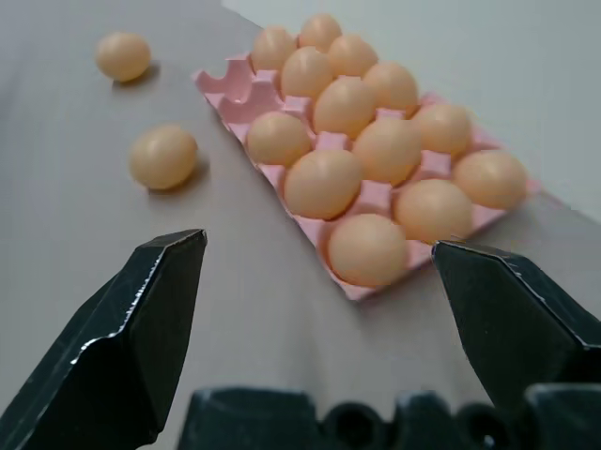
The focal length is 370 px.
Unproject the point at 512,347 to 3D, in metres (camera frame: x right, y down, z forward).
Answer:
(0.041, 0.023, 0.070)

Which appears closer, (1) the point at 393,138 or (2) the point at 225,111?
(1) the point at 393,138

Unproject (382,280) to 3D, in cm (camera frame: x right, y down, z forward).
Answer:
(4.3, 2.8, 18.5)

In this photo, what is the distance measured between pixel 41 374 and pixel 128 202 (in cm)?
23.0

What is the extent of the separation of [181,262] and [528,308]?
0.068m

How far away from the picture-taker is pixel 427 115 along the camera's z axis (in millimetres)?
229

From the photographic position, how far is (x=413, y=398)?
5.4 cm

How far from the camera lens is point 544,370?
6.3 centimetres

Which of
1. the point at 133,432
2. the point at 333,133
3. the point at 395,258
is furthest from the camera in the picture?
the point at 333,133

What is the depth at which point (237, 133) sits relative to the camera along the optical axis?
25.0 centimetres

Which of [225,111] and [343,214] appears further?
[225,111]

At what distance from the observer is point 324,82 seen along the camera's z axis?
0.866 feet

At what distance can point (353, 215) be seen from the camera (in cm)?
21.1

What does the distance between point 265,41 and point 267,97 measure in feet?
0.166

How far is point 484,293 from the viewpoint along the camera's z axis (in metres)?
0.079

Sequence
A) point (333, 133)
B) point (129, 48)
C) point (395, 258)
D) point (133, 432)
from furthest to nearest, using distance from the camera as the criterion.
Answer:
point (129, 48), point (333, 133), point (395, 258), point (133, 432)

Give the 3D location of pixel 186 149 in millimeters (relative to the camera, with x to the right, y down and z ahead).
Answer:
(-75, -52, 252)

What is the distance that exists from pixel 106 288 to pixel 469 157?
0.212 m

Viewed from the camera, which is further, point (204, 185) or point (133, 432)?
point (204, 185)

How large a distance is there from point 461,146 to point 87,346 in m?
0.225

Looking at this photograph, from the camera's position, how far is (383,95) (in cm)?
24.7

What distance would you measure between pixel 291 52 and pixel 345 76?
0.056m

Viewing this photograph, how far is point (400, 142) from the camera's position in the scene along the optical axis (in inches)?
8.43
